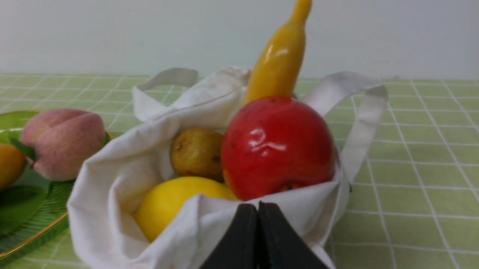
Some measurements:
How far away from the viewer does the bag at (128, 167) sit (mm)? Roughly 272 millimeters from the viewpoint.
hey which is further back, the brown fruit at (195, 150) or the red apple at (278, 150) The brown fruit sits farther back.
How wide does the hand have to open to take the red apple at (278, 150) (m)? About 0.075 meters, judging by the image.
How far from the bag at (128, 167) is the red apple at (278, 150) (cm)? Around 13.2 centimeters.
